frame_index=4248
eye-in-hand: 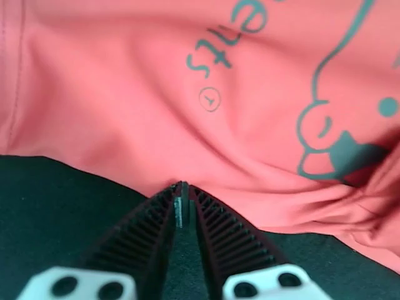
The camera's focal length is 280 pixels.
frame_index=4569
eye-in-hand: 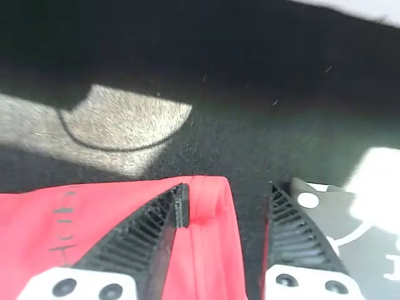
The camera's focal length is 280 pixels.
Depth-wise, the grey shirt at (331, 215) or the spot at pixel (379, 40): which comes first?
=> The grey shirt at (331, 215)
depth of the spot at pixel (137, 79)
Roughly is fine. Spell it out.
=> Twenty-one centimetres
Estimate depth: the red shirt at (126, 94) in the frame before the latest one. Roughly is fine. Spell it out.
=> Fourteen centimetres
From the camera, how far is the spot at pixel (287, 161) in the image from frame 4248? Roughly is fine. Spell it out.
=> Fifteen centimetres
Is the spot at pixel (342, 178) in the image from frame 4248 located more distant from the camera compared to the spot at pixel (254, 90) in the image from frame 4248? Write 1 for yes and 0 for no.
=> 1
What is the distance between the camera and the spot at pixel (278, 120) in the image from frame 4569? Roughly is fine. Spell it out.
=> Twenty-two centimetres
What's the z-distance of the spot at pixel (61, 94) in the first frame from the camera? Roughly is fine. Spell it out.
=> Fourteen centimetres
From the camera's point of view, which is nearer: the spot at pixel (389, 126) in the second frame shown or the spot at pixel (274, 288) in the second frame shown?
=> The spot at pixel (274, 288) in the second frame shown
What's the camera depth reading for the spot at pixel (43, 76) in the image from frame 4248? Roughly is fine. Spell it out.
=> Thirteen centimetres
